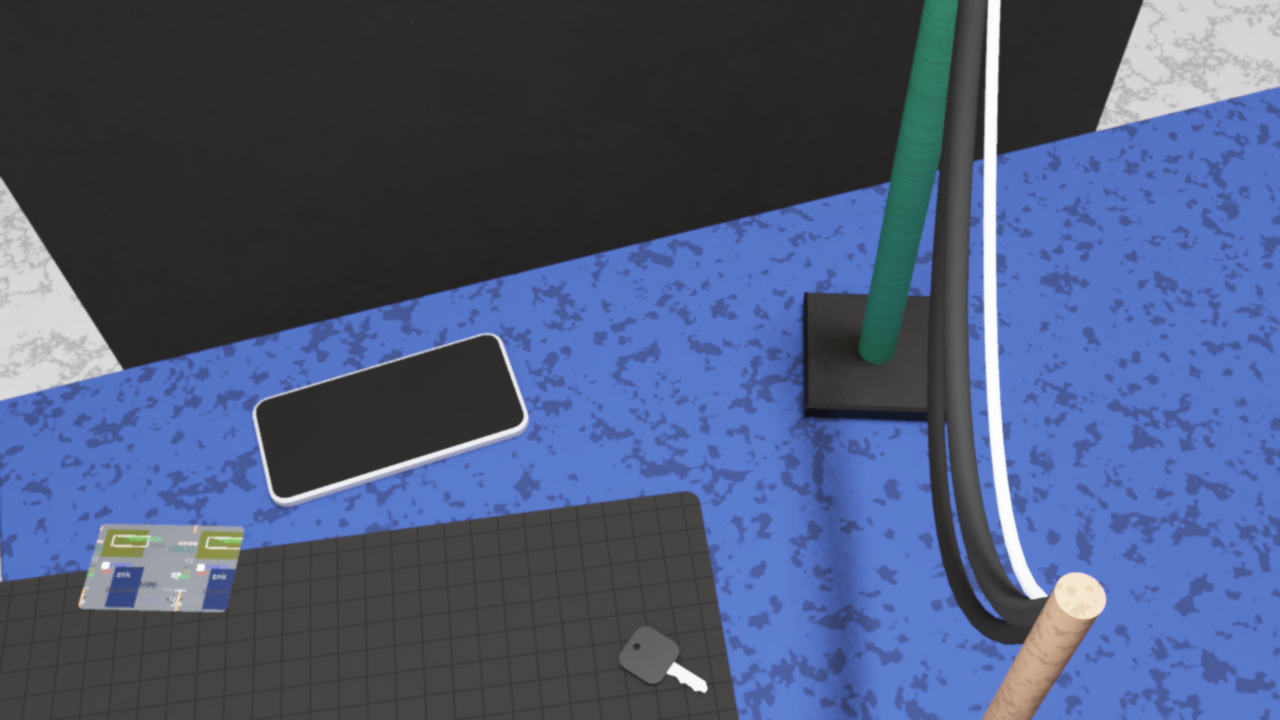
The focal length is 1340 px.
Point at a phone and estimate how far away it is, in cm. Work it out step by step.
Position in the image: (388, 419)
Endpoints: (262, 457), (515, 381)
Apparent size = sqrt((515 - 262)**2 + (457 - 381)**2) = 264 px
Real size ~ 15.9 cm
Distance from the camera = focal length * real size / apparent size = 1340 * 15.9 / 264 = 80.7 cm
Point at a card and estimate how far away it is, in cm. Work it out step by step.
Position in the image: (162, 568)
Endpoints: (90, 566), (235, 569)
Apparent size = sqrt((235 - 90)**2 + (569 - 566)**2) = 145 px
Real size ~ 8.5 cm
Distance from the camera = focal length * real size / apparent size = 1340 * 8.5 / 145 = 78.6 cm
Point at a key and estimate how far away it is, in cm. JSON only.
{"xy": [656, 660], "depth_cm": 73.7}
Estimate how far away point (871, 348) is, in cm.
81.6
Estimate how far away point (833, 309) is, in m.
0.851
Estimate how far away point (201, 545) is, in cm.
78.6
